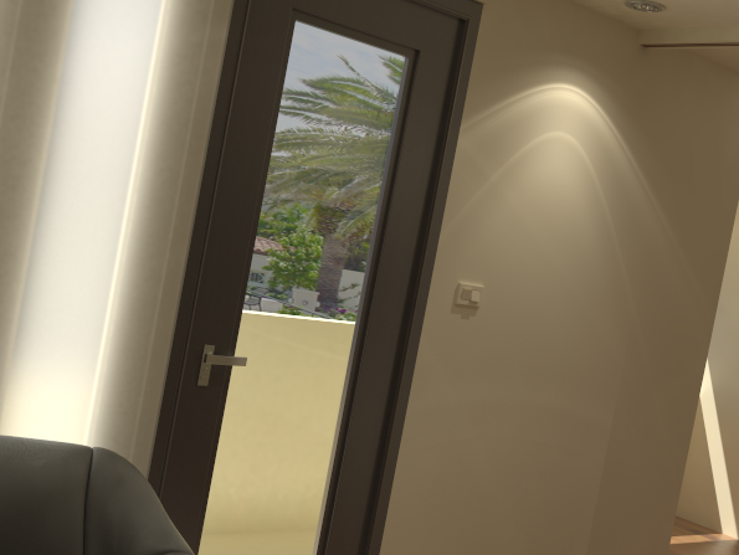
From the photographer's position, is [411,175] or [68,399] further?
[411,175]

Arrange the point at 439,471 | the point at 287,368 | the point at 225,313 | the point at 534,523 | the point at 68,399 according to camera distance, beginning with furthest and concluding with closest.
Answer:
the point at 534,523
the point at 439,471
the point at 287,368
the point at 225,313
the point at 68,399

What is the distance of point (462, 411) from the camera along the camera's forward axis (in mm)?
4188

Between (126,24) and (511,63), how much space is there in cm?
155

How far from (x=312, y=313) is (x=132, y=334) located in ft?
2.32

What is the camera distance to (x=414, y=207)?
154 inches

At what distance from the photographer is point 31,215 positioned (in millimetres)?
3016

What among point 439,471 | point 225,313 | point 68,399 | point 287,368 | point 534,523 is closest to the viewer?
point 68,399

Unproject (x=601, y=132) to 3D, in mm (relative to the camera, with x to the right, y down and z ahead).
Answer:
(940, -588, 4446)

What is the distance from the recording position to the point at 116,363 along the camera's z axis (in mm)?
3241

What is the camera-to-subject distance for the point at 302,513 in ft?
12.6

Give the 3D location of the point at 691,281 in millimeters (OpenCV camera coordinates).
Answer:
(1459, 17, 4974)

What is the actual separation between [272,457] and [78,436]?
0.76 metres

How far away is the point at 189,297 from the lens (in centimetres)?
338

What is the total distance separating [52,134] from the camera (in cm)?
302

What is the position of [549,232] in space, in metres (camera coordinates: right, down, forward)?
(0.71, -0.18, 4.34)

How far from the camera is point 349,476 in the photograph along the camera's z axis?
12.8ft

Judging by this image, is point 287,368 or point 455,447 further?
point 455,447

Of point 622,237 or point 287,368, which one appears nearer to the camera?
point 287,368

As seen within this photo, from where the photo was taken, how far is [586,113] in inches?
172

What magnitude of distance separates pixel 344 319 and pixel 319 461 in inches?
19.9

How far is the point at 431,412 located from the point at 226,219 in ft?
3.80

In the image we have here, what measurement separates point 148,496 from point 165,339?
510mm
